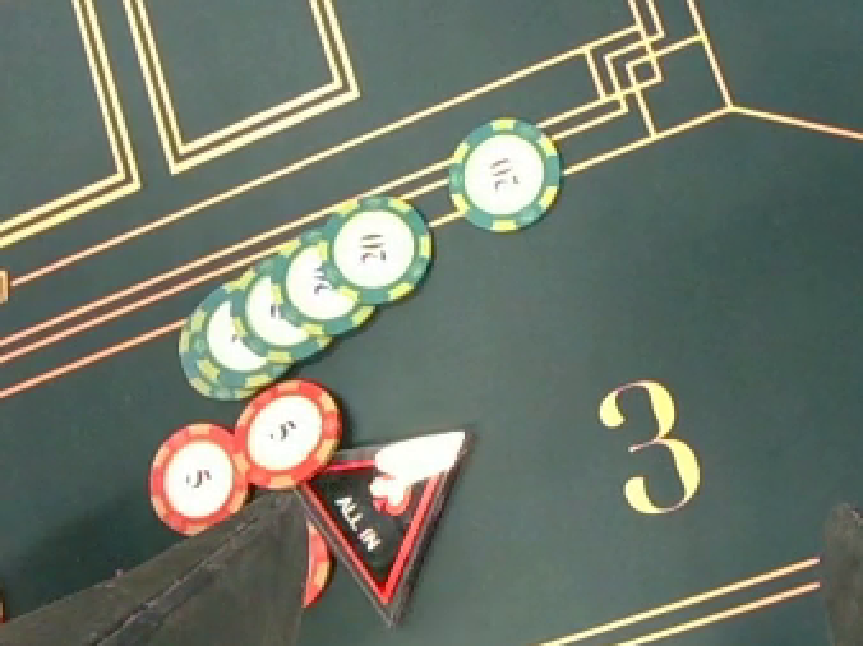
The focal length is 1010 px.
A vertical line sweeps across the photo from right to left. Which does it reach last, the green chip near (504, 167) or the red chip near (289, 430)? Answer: the red chip
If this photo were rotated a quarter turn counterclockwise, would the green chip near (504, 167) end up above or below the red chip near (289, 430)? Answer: above
